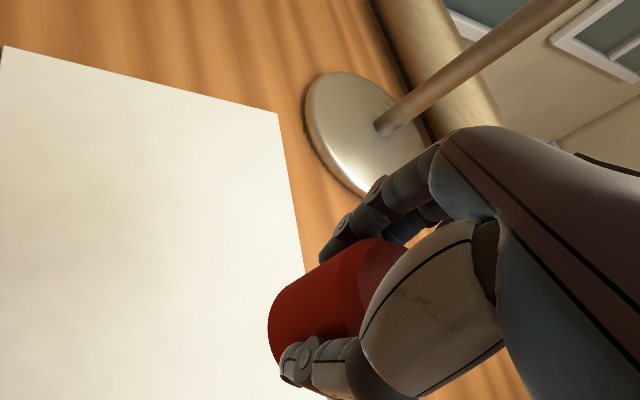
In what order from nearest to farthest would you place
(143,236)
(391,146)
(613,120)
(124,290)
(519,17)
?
(124,290)
(143,236)
(519,17)
(391,146)
(613,120)

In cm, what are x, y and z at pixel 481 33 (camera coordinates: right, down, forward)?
(52.2, -53.8, 132.0)

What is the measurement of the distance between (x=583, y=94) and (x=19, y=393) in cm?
263.2

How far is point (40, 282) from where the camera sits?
235mm

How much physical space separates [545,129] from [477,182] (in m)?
2.86

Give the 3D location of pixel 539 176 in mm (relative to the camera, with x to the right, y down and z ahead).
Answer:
(39, -4, 72)

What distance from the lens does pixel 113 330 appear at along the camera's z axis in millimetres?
246

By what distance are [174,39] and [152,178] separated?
0.507ft

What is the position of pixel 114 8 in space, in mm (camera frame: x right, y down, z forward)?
(-179, -167, 357)

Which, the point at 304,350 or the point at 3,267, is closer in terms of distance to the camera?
the point at 304,350

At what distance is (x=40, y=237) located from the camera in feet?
0.81

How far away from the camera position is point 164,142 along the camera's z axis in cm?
32.2

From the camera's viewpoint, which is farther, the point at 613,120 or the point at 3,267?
the point at 613,120

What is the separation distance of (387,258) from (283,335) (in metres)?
0.05

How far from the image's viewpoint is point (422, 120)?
577 millimetres

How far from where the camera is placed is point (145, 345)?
252 millimetres

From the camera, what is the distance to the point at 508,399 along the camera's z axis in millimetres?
422

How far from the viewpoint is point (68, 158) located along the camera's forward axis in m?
0.28

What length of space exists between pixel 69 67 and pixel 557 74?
82.20 inches

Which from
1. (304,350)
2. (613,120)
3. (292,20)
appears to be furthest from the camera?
(613,120)

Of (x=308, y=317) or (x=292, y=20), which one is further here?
(x=292, y=20)

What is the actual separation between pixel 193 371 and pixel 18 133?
0.625ft

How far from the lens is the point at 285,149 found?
0.40 metres
